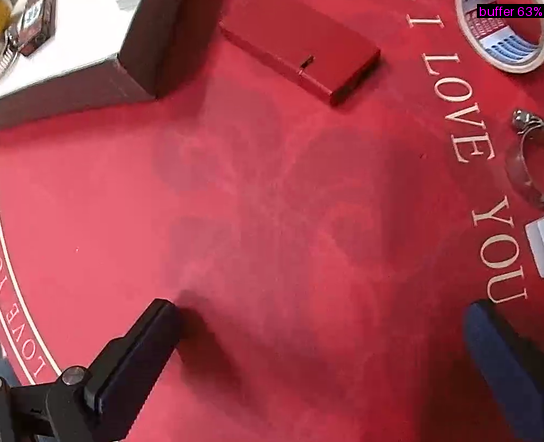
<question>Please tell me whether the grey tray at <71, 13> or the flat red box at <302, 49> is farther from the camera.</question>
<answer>grey tray</answer>
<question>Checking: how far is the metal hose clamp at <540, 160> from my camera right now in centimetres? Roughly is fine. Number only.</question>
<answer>11</answer>
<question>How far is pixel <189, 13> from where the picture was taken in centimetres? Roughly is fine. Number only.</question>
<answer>15</answer>
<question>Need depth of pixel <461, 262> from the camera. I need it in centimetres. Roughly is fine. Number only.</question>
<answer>11</answer>
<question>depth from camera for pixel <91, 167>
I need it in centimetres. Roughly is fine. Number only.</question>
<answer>14</answer>
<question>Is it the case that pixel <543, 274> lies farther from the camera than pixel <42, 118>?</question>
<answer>no</answer>
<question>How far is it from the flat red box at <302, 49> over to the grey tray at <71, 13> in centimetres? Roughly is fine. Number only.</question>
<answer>17</answer>
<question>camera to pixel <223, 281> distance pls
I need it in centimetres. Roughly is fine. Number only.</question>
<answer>12</answer>
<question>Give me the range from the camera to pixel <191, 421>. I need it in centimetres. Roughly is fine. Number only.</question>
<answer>11</answer>
